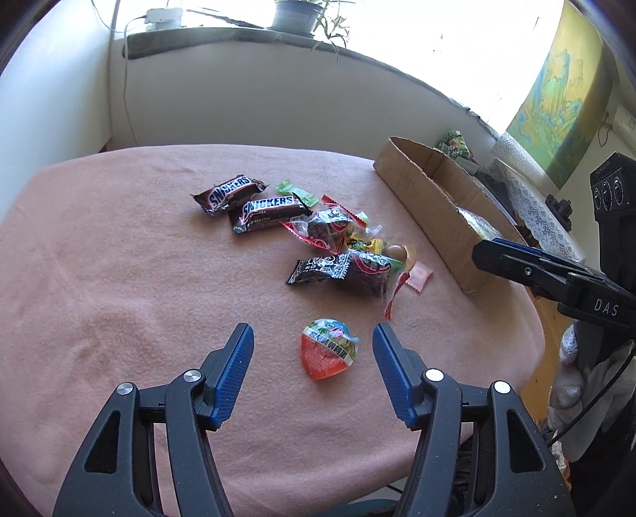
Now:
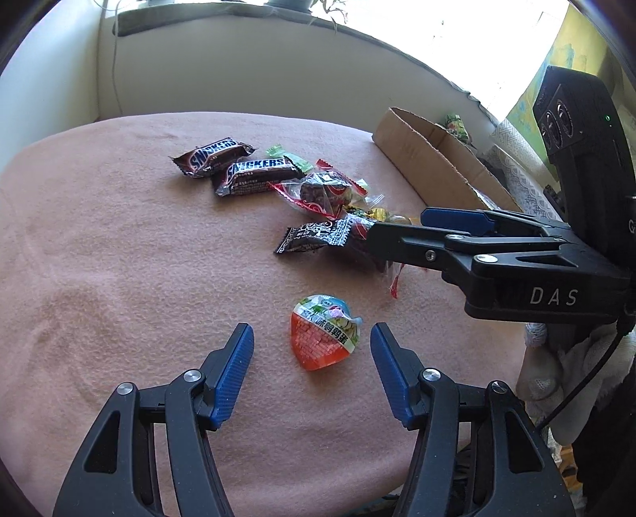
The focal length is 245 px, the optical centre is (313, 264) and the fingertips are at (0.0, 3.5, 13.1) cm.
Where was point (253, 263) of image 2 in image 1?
[269, 292]
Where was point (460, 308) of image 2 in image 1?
[450, 326]
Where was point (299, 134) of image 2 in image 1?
[305, 166]
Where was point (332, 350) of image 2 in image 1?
[334, 363]
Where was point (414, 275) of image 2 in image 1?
[407, 299]
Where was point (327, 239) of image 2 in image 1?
[330, 272]
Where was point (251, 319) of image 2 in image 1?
[268, 339]
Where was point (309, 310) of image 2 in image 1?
[316, 331]
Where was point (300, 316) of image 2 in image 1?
[308, 337]
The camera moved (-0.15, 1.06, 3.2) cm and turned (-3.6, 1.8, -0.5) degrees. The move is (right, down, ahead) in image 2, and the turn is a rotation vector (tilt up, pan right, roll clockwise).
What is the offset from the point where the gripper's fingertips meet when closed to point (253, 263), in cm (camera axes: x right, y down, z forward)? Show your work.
Match in image 1: (269, 292)
Lens distortion: too large to triangulate
Estimated depth ≈ 15.6 cm
Right of the camera = (x - centre x) · depth / focal length = (253 - 313) · 15.6 / 245 = -3.8 cm
Down from the camera = (y - centre y) · depth / focal length = (263 - 264) · 15.6 / 245 = -0.1 cm
From the fingertips = (right, down, depth) - fingertips = (-3.8, -0.1, 15.6) - (0.0, 3.5, 13.1) = (-3.8, -3.6, 2.5) cm
Would closing now pinch that exact spot? no
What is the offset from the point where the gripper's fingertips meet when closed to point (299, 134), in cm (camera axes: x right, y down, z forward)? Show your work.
Match in image 1: (305, 166)
Lens distortion: too large to triangulate
Estimated depth ≈ 27.8 cm
Right of the camera ≈ -1.8 cm
Down from the camera ≈ -16.4 cm
From the fingertips = (right, down, depth) - fingertips = (-1.8, -16.4, 27.8) - (0.0, 3.5, 13.1) = (-1.8, -19.9, 14.7) cm
Would closing now pinch that exact spot? no
